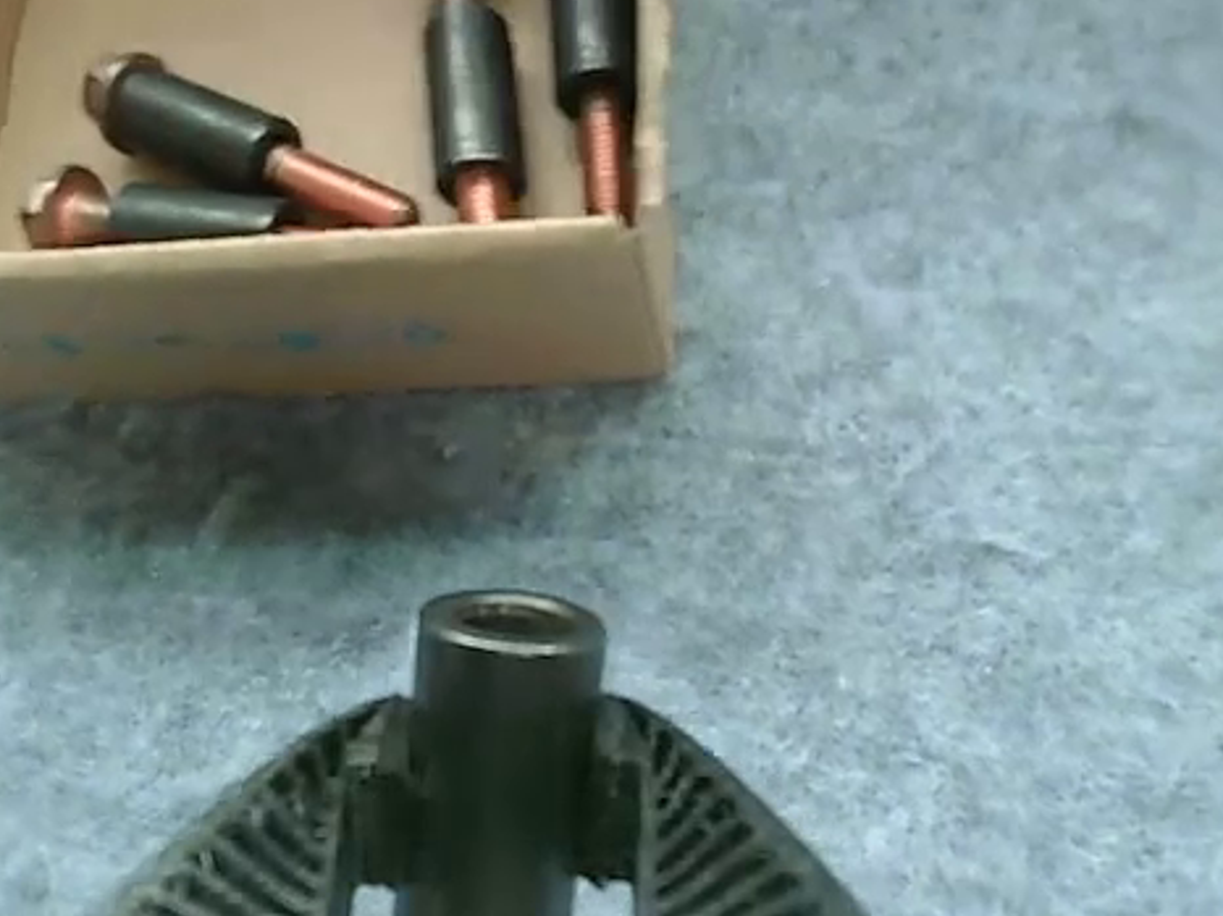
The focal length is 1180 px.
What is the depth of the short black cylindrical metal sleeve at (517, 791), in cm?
11.4
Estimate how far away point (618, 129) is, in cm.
21.9
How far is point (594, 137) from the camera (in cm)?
21.8
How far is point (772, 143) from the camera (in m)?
0.22
